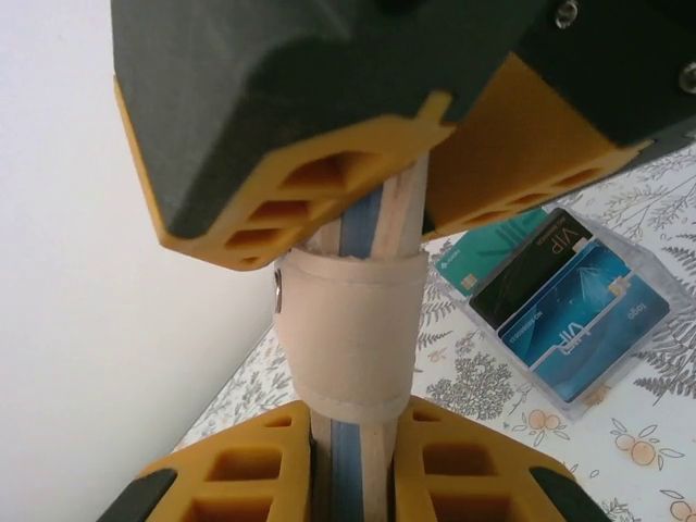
Work out how far the holder @ (348,338) is from the camera's viewpoint.
60 mm
Measure how much further back point (552,231) is relative to point (474,166).
200 mm
Give me the depth of point (569,426).
270 mm
